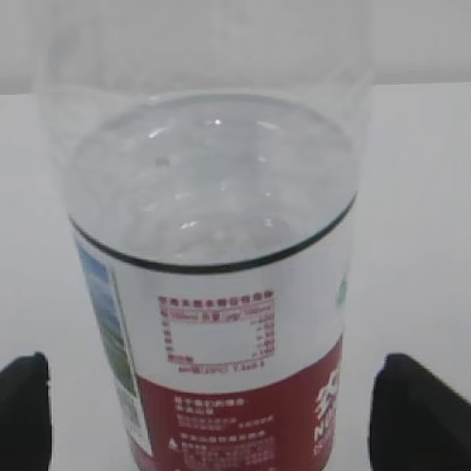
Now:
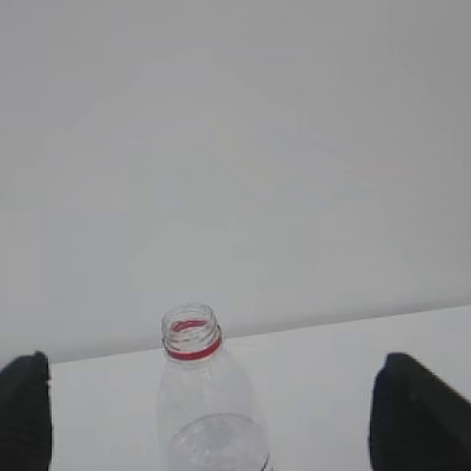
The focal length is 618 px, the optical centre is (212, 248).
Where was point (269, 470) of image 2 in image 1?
[350, 232]
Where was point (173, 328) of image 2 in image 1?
out of view
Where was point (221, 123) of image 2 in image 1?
out of view
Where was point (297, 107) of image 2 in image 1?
out of view
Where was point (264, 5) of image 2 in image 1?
out of view
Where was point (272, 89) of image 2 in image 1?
out of view
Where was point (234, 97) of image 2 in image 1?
out of view
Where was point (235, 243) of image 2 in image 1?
out of view
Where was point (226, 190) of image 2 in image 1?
out of view
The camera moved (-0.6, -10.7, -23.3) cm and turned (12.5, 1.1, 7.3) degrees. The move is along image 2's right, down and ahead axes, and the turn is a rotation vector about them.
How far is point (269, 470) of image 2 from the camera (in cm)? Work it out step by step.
Same point in image 1: (350, 232)
Lens distortion: small
With the camera's turn undone = (350, 232) rotated by (-12.5, -1.1, -7.3) degrees = (345, 351)
Parallax in y = 351 - 470 = -119 px
Pixels from centre = 351 - 248 = 103 px
Depth = (focal length * move down - pixels from centre * move ahead) / parallax = (618 * (-10.7) - 103 * (-23.3)) / (-119) = (-6612.6 - (-2399.9)) / (-119) = -4212.7 / (-119) = 35.4 cm
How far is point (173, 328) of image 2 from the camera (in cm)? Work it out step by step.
Same point in image 1: out of view, so can't triangulate
Depth by eye ~ 33.3 cm
